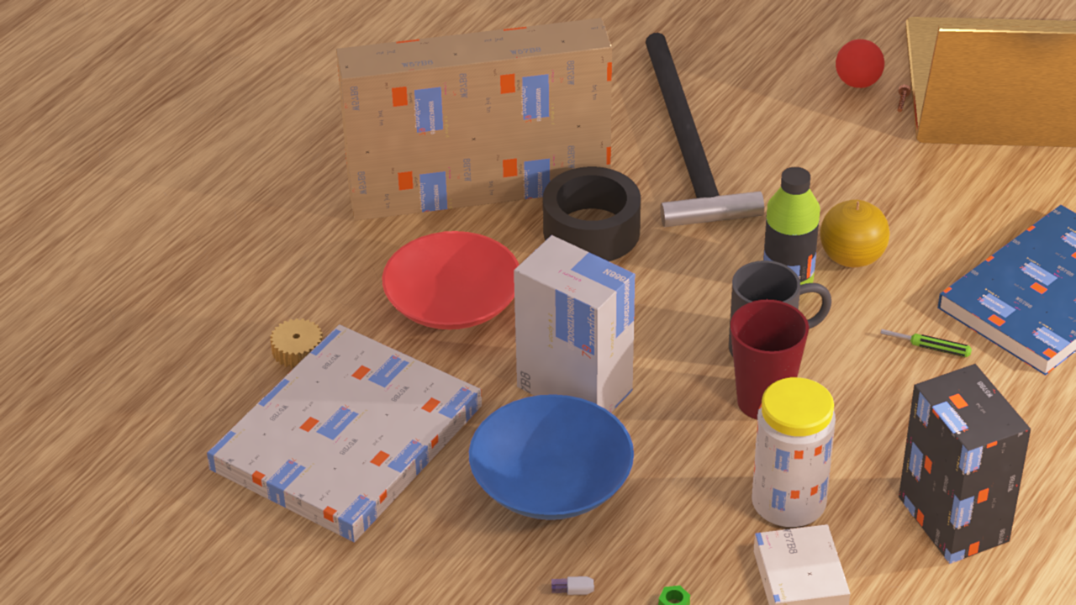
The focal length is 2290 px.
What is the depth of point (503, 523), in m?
2.187
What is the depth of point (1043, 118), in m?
2.542
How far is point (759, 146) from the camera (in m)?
2.599
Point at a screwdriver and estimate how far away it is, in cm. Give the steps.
Location: (933, 343)
Edges: (881, 331), (970, 352)
Size in pixels = √((970 - 881)² + (352 - 331)²) = 91 px
Real size ≈ 9.2 cm
Distance = focal length × real size / size in pixels = 2290 × 9.2 / 91 = 231.5 cm
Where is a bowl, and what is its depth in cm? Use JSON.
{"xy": [450, 279], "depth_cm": 243.6}
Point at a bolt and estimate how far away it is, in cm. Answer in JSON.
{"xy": [903, 94], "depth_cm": 265.0}
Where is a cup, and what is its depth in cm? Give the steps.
Location: (765, 349)
Edges: (733, 360), (801, 360)
Size in pixels = 801 - 733 = 68 px
Real size ≈ 6.6 cm
Distance = focal length × real size / size in pixels = 2290 × 6.6 / 68 = 222.3 cm
